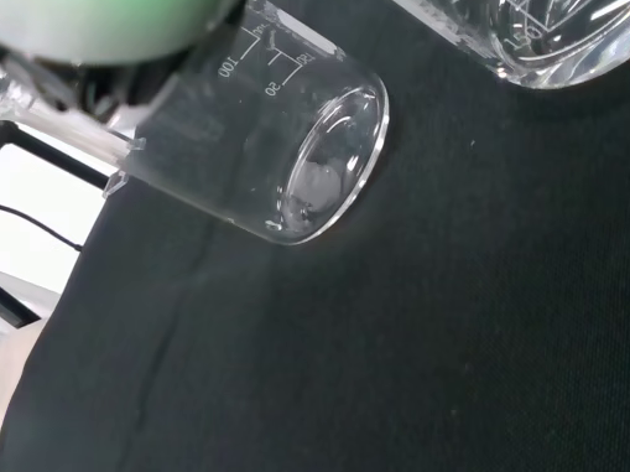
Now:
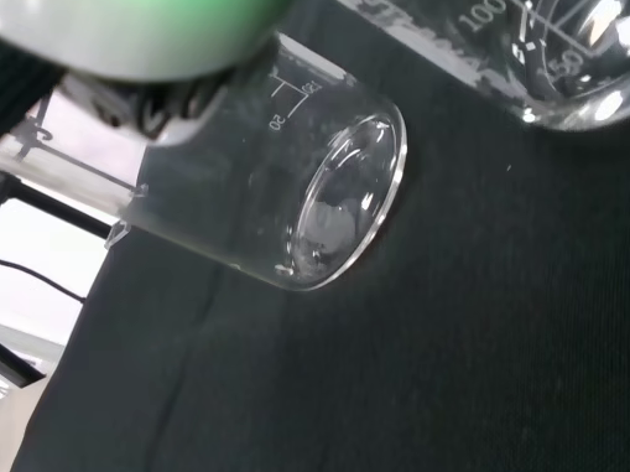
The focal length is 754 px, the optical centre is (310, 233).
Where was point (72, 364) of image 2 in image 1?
[69, 307]
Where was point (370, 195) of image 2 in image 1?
[355, 157]
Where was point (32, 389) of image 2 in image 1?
[30, 329]
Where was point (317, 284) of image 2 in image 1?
[303, 239]
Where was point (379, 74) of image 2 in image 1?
[368, 48]
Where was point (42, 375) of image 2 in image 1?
[38, 317]
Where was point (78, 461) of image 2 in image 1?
[75, 395]
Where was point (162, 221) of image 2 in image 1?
[164, 176]
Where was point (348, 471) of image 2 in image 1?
[320, 400]
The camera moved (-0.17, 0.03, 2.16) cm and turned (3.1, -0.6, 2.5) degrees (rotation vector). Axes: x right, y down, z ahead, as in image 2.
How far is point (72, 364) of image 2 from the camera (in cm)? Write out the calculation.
Match in image 1: (69, 307)
Lens distortion: small
Without the rotation = (69, 307) rotated by (-3.1, 0.6, -2.5) degrees = (80, 358)
Disparity in x = 80 - 72 = 8 px, too small to triangulate
Estimated depth: about 44.3 cm
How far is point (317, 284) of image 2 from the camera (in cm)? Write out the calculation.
Match in image 1: (303, 239)
Lens distortion: small
Without the rotation = (303, 239) rotated by (-3.1, 0.6, -2.5) degrees = (312, 280)
Disparity in x = 312 - 317 = -5 px, too small to triangulate
Estimated depth: about 20.7 cm
